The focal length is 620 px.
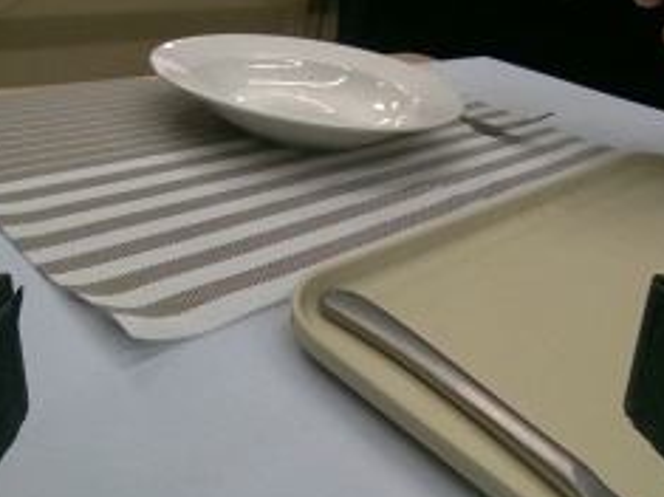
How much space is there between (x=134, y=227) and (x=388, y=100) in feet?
0.833

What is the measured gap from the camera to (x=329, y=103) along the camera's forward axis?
474 mm

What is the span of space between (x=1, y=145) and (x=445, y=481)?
0.293 metres

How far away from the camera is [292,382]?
0.205 m

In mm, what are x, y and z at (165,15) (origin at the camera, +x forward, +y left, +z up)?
(1691, 465, 645)

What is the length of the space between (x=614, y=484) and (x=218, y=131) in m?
0.305

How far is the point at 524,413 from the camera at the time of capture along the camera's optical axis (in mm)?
211

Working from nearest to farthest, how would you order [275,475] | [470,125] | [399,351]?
[275,475], [399,351], [470,125]

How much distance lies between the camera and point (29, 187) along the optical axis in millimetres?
290

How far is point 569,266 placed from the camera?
0.314 metres

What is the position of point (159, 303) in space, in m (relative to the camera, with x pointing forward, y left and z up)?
(0.229, 0.066, -0.021)

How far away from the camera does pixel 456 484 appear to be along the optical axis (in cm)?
18.1

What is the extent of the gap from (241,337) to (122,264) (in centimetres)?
6.5

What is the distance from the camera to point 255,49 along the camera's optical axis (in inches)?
19.26

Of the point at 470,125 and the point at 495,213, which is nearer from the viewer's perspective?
the point at 495,213

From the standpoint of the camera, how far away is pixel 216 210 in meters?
0.305

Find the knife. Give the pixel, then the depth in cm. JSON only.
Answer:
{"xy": [493, 424], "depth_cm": 19.6}

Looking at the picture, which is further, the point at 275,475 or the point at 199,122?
the point at 199,122
